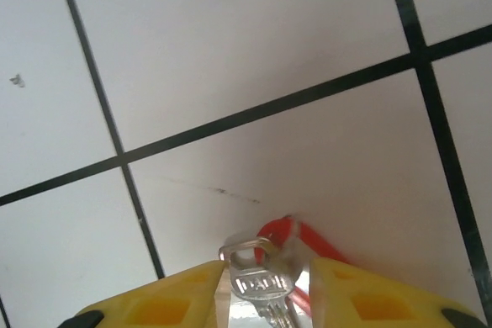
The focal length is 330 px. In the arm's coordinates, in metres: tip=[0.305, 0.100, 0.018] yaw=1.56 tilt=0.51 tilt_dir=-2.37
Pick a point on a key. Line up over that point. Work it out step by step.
Key: at (260, 282)
Where the gripper would land: (277, 265)
Error right in the picture ≈ -0.006 m
Error up in the picture ≈ -0.006 m
Picture right, in the arm's axes = (cos(yaw), sin(yaw)) = (cos(1.56), sin(1.56)) = (0.011, 1.000)
Picture up, in the arm's axes = (-sin(yaw), cos(yaw)) = (-1.000, 0.011)
Move = error right × picture right + error up × picture up = -0.006 × (0.011, 1.000) + (-0.006) × (-1.000, 0.011) = (0.006, -0.006) m
Goal = tip + move = (0.305, 0.100) + (0.006, -0.006) = (0.311, 0.094) m
Distance to move = √(0.006² + (-0.006)²) = 0.008 m
Lined up before the move (within 0.02 m)? 0.008 < 0.02, so yes
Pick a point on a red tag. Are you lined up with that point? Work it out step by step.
Red tag: at (317, 244)
Where the gripper would land: (277, 265)
Error right in the picture ≈ 0.012 m
Error up in the picture ≈ 0.007 m
Picture right, in the arm's axes = (cos(yaw), sin(yaw)) = (cos(1.56), sin(1.56)) = (0.011, 1.000)
Picture up, in the arm's axes = (-sin(yaw), cos(yaw)) = (-1.000, 0.011)
Move = error right × picture right + error up × picture up = 0.012 × (0.011, 1.000) + 0.007 × (-1.000, 0.011) = (-0.007, 0.012) m
Goal = tip + move = (0.305, 0.100) + (-0.007, 0.012) = (0.298, 0.112) m
Distance to move = √((-0.007)² + 0.012²) = 0.014 m
Lined up (within 0.02 m)? 0.014 < 0.02, so yes
